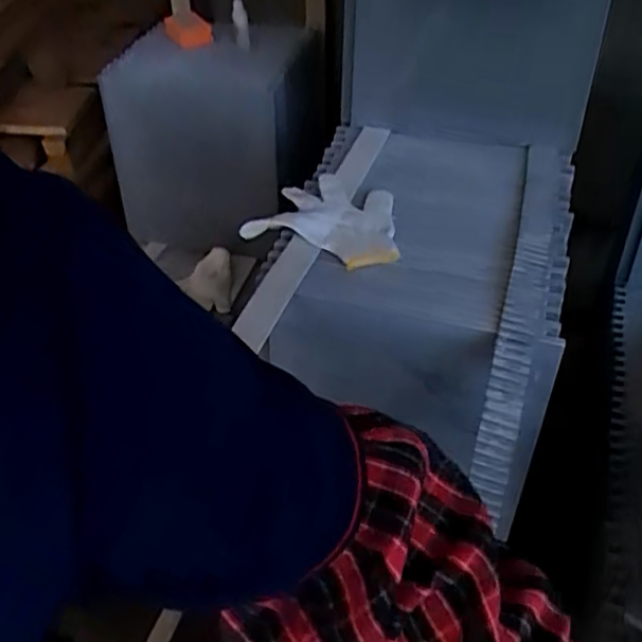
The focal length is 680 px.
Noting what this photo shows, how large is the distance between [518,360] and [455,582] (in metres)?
0.408

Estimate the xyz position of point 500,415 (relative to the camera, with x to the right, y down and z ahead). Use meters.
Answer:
(0.168, 0.089, 0.639)

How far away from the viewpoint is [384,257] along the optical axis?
29.14 inches

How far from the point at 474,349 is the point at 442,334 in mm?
35

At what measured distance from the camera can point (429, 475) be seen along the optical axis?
0.300 metres

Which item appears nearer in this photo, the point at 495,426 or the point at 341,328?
the point at 495,426

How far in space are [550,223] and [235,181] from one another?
27.11 inches

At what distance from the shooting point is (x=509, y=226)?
0.805 meters

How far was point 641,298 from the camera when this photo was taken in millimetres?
1109

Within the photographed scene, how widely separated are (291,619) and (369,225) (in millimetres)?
579

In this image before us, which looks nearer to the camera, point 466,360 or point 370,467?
point 370,467

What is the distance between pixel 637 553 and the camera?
0.791 metres

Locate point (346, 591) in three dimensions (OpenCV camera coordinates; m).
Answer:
(0.010, 0.105, 0.265)

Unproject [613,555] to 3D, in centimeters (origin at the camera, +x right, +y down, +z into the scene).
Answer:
(35.2, 28.2, 82.1)

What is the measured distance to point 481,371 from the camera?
2.283ft

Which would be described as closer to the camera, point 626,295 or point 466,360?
point 466,360

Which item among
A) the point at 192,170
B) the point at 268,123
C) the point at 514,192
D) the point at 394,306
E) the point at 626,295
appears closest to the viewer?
the point at 394,306

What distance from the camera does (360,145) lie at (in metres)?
1.009

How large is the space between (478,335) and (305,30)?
105.5 cm

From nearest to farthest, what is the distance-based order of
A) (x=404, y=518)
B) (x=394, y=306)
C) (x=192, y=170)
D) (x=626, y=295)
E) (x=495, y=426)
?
(x=404, y=518), (x=495, y=426), (x=394, y=306), (x=626, y=295), (x=192, y=170)

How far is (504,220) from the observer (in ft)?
2.722

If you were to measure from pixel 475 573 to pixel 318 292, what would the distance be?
0.494 metres

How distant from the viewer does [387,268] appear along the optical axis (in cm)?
72.8
